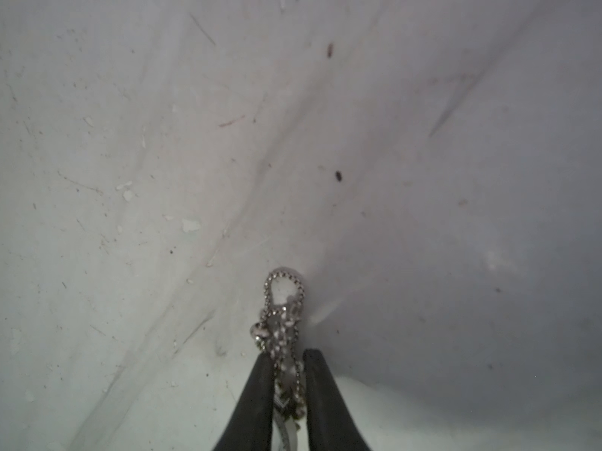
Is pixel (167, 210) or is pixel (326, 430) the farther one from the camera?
pixel (167, 210)

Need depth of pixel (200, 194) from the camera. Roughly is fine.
102 millimetres

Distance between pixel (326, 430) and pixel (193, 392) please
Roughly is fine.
99 millimetres

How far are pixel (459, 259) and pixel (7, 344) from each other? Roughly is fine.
308 millimetres

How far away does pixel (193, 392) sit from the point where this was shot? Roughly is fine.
130 millimetres

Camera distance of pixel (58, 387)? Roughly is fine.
176 millimetres

